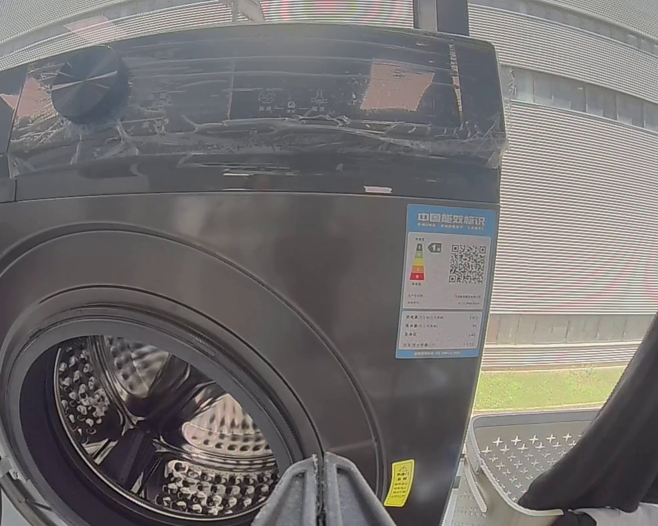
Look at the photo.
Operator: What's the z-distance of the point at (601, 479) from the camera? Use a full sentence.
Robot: The distance from the camera to the point at (601, 479) comes out to 32.2 centimeters.
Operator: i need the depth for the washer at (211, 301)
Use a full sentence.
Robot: Relative to the camera, the washer at (211, 301) sits at a depth of 23.8 centimeters.
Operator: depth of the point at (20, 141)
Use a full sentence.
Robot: Looking through the camera, the point at (20, 141) is about 20.7 centimeters away.
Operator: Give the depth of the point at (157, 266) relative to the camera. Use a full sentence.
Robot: The distance between the lens and the point at (157, 266) is 23.3 centimeters.
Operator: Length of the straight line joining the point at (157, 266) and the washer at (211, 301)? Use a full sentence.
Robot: The actual distance between the point at (157, 266) and the washer at (211, 301) is close to 4.7 centimeters.
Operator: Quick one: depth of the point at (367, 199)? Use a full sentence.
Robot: The distance between the lens and the point at (367, 199) is 22.7 centimeters.
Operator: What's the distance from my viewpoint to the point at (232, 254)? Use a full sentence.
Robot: The picture puts the point at (232, 254) at a depth of 23.1 centimeters.
